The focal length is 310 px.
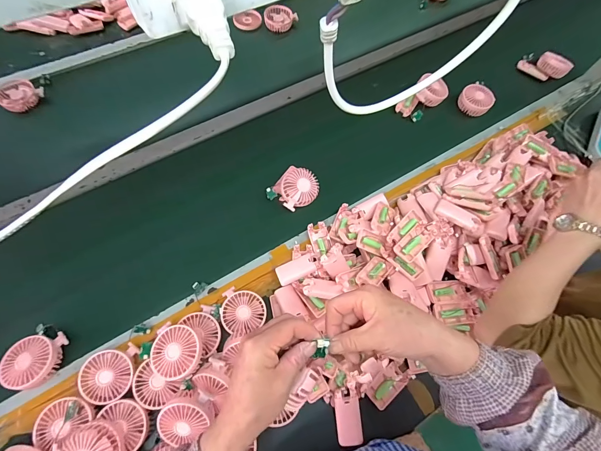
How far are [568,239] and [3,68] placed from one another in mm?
1401

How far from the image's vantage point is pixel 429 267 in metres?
0.666

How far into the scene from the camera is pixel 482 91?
3.006 ft

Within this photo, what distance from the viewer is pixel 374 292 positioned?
30.2cm

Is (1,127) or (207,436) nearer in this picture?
(207,436)

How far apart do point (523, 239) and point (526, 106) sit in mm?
517

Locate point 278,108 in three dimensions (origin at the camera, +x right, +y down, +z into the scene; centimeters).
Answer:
(-6.1, -31.9, 84.9)

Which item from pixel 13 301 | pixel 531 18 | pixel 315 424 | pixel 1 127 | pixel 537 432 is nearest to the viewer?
pixel 537 432

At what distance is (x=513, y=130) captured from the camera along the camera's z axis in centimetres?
90.8

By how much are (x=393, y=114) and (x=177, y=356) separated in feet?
2.675

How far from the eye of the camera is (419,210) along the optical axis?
2.358 ft

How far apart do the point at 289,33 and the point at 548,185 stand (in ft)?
2.893

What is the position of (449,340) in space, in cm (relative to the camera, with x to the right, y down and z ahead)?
(13.3, 10.3, 28.0)

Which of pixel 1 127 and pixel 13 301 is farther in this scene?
pixel 1 127

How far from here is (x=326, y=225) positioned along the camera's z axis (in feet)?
2.386

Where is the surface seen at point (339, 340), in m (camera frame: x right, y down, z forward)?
(0.038, 0.112, 0.302)

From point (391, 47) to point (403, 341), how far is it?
3.304 feet

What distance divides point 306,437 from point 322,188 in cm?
57.1

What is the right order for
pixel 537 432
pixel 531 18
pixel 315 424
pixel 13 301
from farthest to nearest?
pixel 531 18, pixel 13 301, pixel 315 424, pixel 537 432

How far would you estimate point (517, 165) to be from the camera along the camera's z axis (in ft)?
2.590

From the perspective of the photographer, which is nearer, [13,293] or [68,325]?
[13,293]

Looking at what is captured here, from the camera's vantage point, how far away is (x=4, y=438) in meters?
0.537

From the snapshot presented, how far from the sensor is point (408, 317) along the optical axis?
0.930 feet
